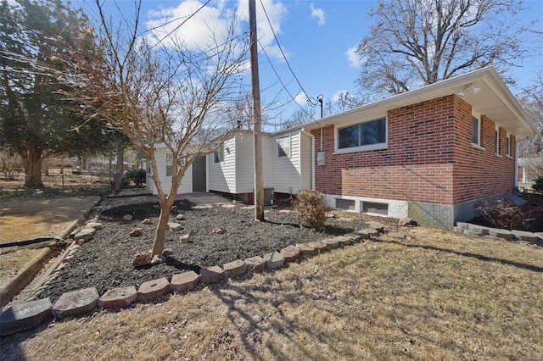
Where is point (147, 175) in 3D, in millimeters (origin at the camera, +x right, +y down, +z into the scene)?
(-7515, -282, 13672)

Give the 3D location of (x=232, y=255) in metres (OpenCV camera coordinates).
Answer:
(-0.58, 1.11, 3.33)

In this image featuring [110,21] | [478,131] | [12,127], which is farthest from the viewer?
[12,127]

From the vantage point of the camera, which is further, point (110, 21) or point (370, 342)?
point (110, 21)

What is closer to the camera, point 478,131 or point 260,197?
point 260,197

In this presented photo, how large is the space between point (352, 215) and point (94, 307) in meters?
5.97

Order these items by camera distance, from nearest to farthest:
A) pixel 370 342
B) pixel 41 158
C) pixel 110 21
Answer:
1. pixel 370 342
2. pixel 110 21
3. pixel 41 158

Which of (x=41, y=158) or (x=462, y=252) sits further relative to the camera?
(x=41, y=158)

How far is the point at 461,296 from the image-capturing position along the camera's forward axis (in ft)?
8.04

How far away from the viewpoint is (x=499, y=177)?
8.25 metres

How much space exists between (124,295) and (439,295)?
3.32 metres

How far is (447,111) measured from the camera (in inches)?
203

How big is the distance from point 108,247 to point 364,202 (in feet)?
20.8

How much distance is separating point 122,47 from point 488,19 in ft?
58.6

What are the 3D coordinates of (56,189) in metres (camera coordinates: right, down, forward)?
(-12.10, 0.50, 12.72)

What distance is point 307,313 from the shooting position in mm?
2137

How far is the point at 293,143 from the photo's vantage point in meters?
8.55

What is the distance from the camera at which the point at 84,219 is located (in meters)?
5.93

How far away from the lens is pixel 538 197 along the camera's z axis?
29.9ft

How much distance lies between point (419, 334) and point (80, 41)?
15.8 feet

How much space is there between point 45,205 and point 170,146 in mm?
7521

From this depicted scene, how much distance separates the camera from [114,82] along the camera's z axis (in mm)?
2594

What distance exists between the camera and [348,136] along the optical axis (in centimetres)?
728
